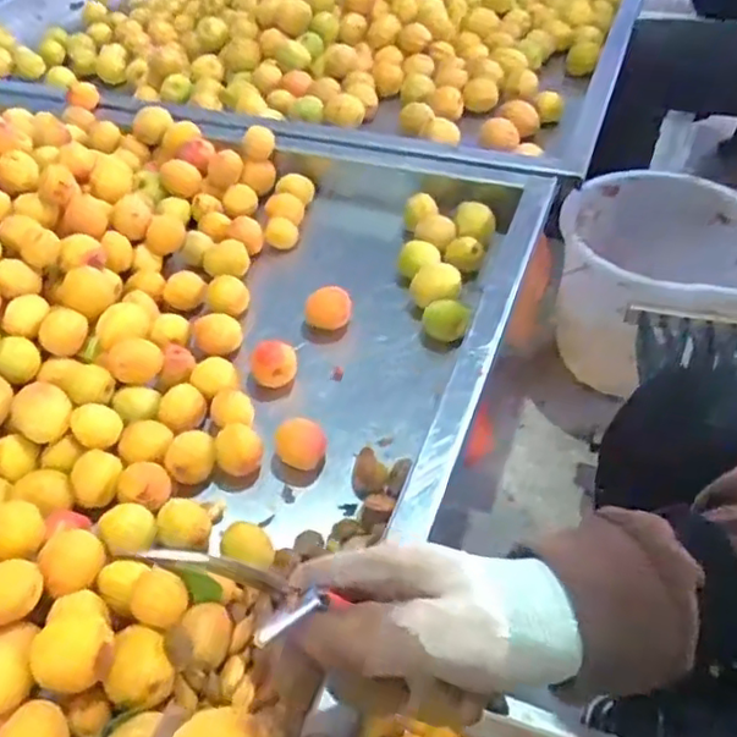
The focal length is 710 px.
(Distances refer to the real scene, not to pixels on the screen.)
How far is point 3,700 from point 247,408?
0.833ft

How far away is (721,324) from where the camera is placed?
0.82 meters

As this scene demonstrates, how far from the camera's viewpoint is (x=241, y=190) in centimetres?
76.1

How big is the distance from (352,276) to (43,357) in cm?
28.0

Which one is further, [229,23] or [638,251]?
[638,251]

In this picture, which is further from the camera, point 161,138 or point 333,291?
point 161,138

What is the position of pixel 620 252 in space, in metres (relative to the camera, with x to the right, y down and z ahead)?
(0.375, -0.176, 1.087)

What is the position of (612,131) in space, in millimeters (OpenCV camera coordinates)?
(405, -397, 1196)

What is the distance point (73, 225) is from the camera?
65.3cm

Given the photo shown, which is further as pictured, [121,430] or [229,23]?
[229,23]

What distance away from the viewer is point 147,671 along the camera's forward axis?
1.351ft

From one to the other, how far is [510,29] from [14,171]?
69.9 cm

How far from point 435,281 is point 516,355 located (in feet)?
1.64

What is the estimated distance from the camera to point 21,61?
1.02 meters

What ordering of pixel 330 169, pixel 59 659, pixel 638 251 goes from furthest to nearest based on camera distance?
pixel 638 251 > pixel 330 169 > pixel 59 659

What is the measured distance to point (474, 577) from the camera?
30.0 centimetres

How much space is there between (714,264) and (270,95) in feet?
2.20

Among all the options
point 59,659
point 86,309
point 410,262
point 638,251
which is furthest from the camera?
point 638,251

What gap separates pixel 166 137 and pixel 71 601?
1.708 feet

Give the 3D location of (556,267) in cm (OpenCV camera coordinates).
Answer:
(29.8, -16.3, 115.1)

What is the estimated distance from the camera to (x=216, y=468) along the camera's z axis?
0.53 metres

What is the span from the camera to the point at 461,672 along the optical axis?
11.46 inches

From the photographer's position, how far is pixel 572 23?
3.266 ft
